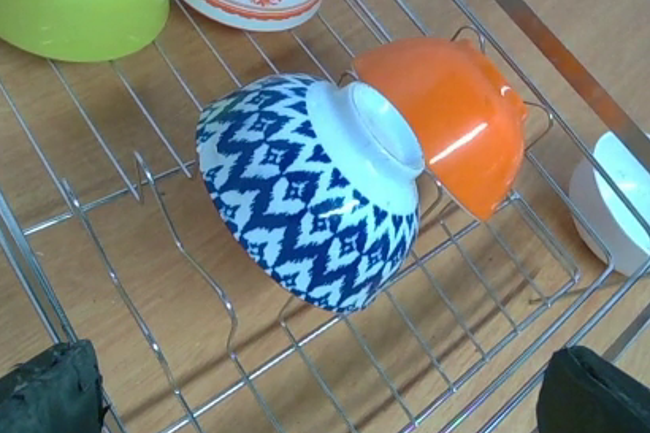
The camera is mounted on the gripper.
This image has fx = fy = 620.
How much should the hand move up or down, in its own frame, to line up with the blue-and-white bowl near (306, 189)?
40 millimeters down.
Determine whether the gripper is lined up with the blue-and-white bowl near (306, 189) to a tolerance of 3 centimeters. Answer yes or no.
No.
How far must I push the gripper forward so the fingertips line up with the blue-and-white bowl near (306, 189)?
134 millimeters.
